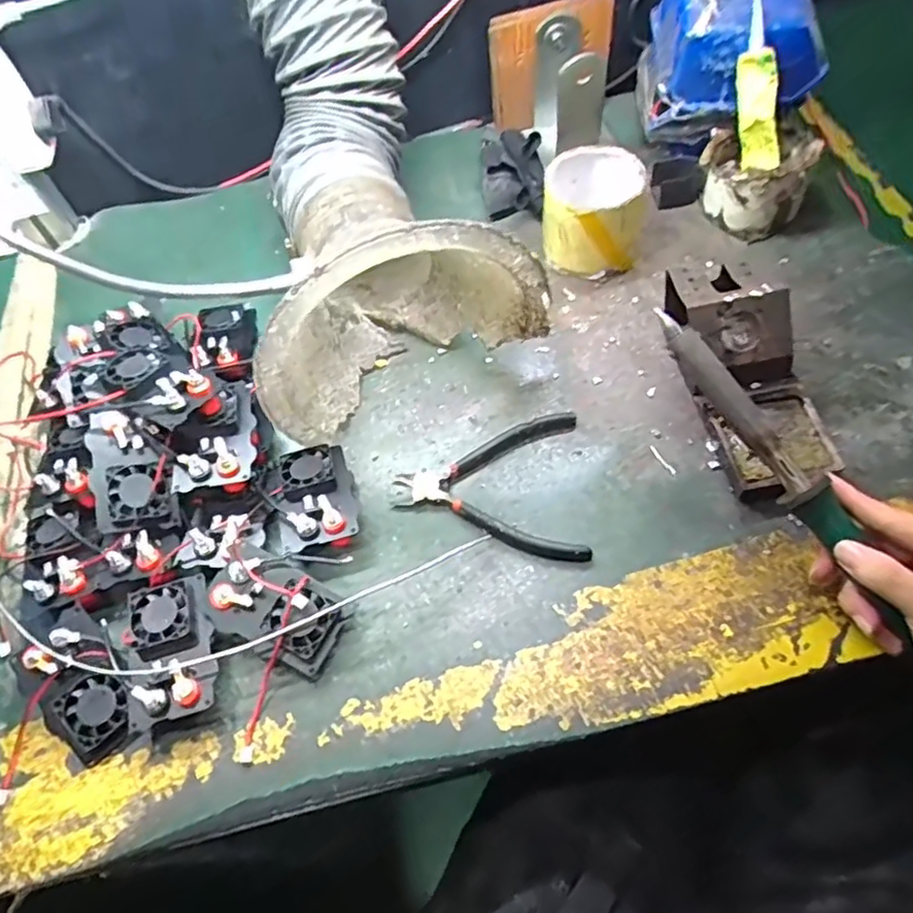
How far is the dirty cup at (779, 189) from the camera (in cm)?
59.0
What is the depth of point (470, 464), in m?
0.488
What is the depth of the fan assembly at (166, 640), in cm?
44.4
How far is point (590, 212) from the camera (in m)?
0.543
